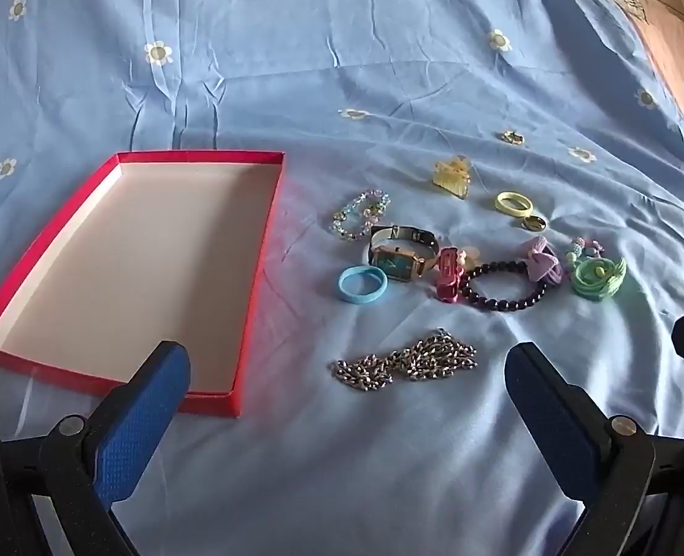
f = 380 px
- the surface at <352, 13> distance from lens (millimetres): 520
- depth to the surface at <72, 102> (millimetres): 440
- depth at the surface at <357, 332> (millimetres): 240
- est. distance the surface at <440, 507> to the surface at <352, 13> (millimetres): 662
